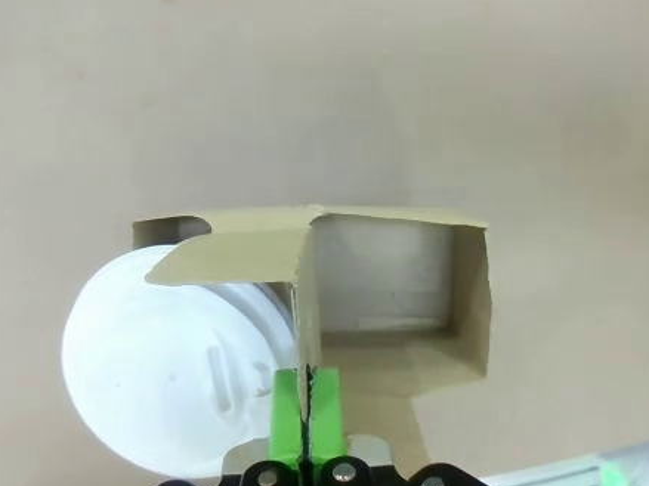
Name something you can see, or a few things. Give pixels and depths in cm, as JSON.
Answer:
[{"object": "empty pocket", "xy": [396, 290], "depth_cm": 40.7}]

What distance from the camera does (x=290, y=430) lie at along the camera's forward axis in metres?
0.122

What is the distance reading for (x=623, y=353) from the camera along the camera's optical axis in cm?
42.7

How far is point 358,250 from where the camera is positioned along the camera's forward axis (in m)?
0.399

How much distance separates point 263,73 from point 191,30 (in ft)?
0.231

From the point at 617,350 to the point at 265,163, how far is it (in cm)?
34.7

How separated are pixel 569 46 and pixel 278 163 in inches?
10.60

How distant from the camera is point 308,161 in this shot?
40.9 cm

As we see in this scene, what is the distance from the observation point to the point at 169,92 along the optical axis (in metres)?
0.402

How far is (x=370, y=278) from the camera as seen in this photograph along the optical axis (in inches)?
15.94

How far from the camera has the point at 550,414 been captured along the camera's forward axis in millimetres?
428

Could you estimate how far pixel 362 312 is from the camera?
0.406 metres

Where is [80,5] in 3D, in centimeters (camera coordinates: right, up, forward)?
(-20.5, 20.6, 39.4)

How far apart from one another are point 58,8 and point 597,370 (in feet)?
1.868

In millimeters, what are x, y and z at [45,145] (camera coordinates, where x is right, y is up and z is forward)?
(-232, 84, 402)
